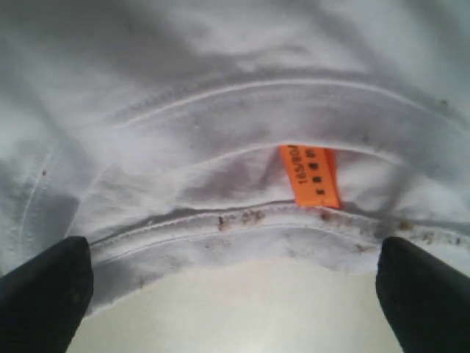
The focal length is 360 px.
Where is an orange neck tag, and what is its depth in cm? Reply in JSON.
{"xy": [310, 176], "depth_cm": 11.9}
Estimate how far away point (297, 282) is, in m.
0.153
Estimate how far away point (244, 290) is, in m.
0.156
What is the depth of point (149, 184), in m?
0.128
